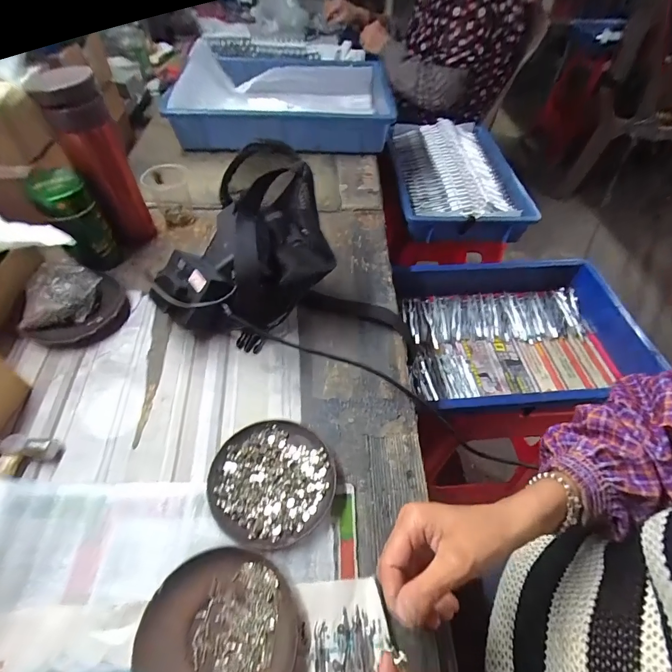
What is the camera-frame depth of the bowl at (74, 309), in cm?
45.6
